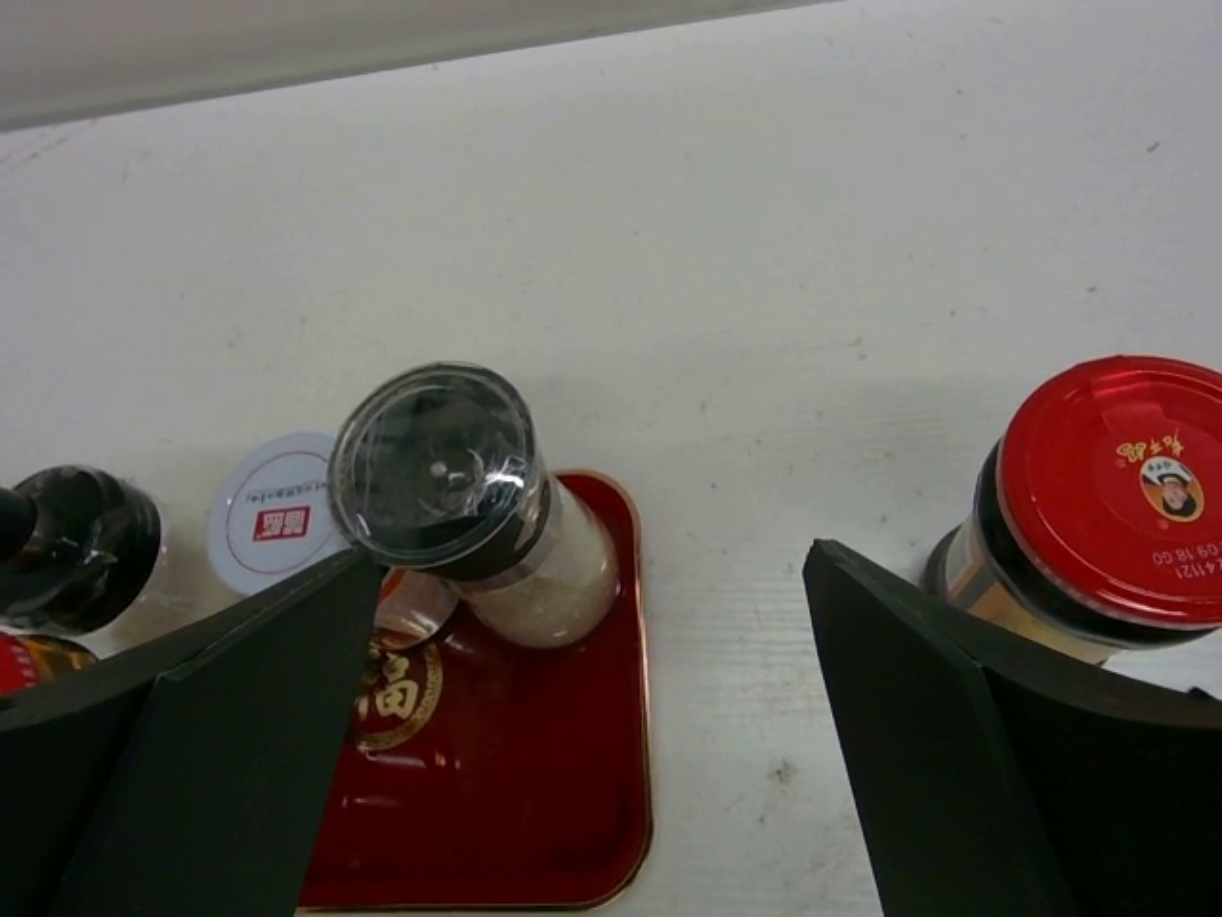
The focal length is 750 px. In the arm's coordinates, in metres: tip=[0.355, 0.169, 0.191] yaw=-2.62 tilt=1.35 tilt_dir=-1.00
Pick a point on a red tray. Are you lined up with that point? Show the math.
Red tray: pixel (493, 791)
Going straight down, the gripper lands at: (695, 704)
Gap right in the picture ≈ -0.082 m
Gap up in the picture ≈ -0.030 m
Picture right, in the arm's axes = (cos(yaw), sin(yaw)) = (cos(-2.62), sin(-2.62)) = (-0.867, -0.498)
Picture up, in the arm's axes = (-sin(yaw), cos(yaw)) = (0.498, -0.867)
Move = gap right × picture right + gap up × picture up = -0.082 × (-0.867, -0.498) + (-0.030) × (0.498, -0.867) = (0.056, 0.067) m
Goal = tip + move = (0.355, 0.169) + (0.056, 0.067) = (0.411, 0.236) m
Length of the move = √(0.056² + 0.067²) = 0.087 m
Lined up (within 0.02 m)? 0.087 ≥ 0.02, so no
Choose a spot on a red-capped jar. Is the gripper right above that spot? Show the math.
Red-capped jar: pixel (1089, 545)
Going straight down, the gripper lands at: (695, 704)
Gap right in the picture ≈ 0.105 m
Gap up in the picture ≈ 0.008 m
Picture right, in the arm's axes = (cos(yaw), sin(yaw)) = (cos(-2.62), sin(-2.62)) = (-0.867, -0.498)
Picture up, in the arm's axes = (-sin(yaw), cos(yaw)) = (0.498, -0.867)
Move = gap right × picture right + gap up × picture up = 0.105 × (-0.867, -0.498) + 0.008 × (0.498, -0.867) = (-0.087, -0.059) m
Goal = tip + move = (0.355, 0.169) + (-0.087, -0.059) = (0.268, 0.110) m
Length of the move = √((-0.087)² + (-0.059)²) = 0.105 m
Lined up (within 0.02 m)? 0.105 ≥ 0.02, so no
